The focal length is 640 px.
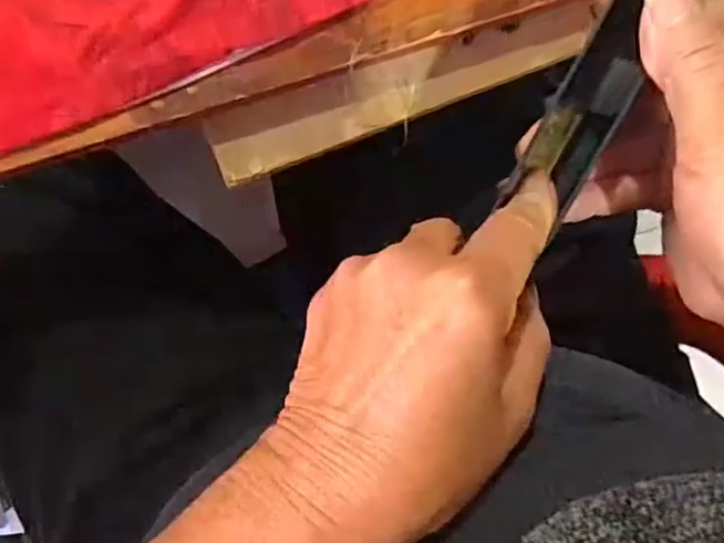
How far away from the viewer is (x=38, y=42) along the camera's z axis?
26.7 centimetres

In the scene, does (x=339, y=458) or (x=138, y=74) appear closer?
(x=339, y=458)

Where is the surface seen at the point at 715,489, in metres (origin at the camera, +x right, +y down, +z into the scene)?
(0.100, 0.063, 0.192)

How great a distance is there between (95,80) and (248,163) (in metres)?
0.075

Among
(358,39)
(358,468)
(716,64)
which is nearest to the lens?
(358,468)

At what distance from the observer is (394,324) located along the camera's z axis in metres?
0.195

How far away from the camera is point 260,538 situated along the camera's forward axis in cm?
18.7

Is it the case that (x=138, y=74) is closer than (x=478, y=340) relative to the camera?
No

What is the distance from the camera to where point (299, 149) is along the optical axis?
313 millimetres

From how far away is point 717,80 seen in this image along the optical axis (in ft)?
0.719

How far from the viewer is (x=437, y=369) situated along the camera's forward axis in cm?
19.1

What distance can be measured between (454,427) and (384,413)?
0.070ft

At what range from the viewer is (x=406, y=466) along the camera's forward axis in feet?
0.621

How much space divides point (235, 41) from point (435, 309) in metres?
0.164

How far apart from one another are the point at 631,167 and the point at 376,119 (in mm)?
115

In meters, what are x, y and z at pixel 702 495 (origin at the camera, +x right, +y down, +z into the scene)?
(0.095, 0.064, 0.190)

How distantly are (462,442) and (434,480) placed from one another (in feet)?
0.047

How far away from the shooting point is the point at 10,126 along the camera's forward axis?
26.4 cm

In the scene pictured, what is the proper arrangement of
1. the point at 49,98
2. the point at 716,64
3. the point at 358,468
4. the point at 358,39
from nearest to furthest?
1. the point at 358,468
2. the point at 716,64
3. the point at 49,98
4. the point at 358,39

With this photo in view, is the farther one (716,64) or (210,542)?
(716,64)

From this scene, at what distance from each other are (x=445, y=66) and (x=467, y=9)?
0.086 feet

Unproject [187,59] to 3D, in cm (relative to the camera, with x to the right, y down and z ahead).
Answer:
(-7.7, -9.2, 27.9)

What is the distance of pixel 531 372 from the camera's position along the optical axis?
0.765 ft
